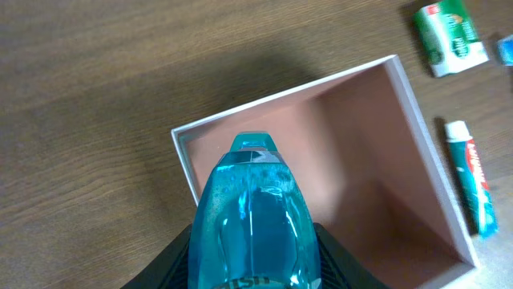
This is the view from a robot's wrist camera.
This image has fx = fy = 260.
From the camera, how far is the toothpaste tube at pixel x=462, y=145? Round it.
0.31 m
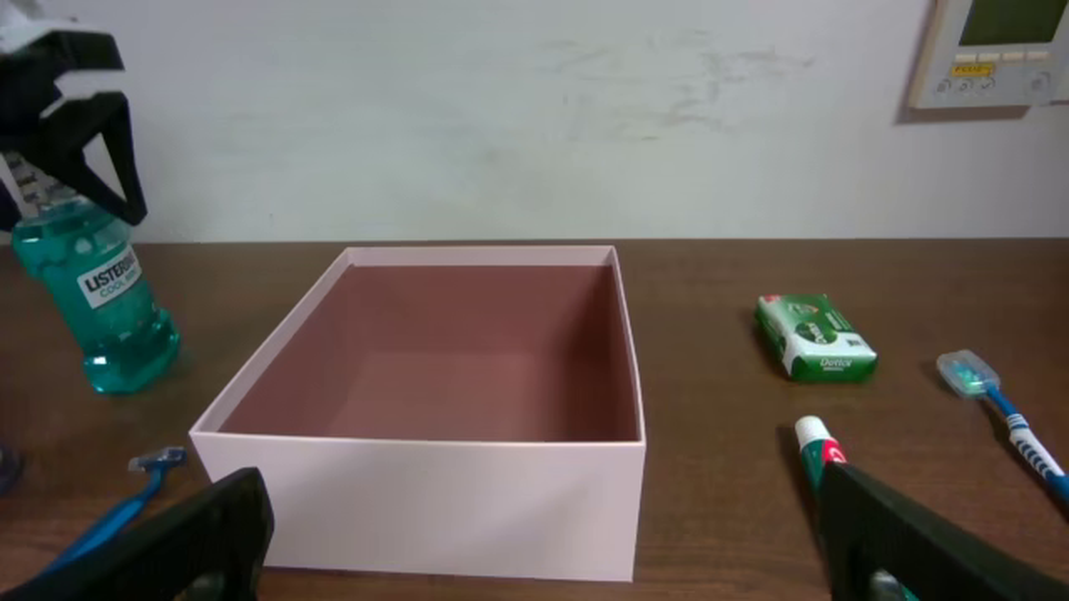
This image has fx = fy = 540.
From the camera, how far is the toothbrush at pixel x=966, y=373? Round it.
0.37 m
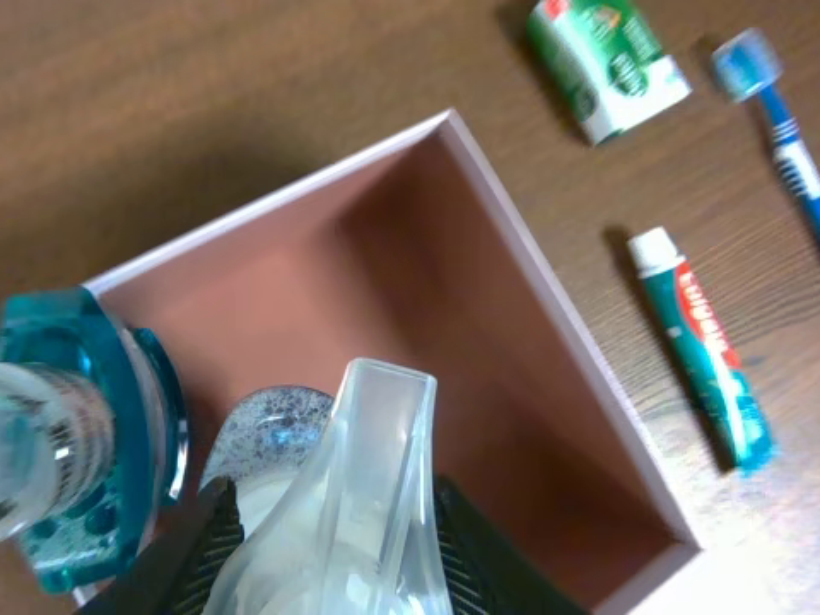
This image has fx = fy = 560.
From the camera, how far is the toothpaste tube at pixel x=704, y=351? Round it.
0.30 m
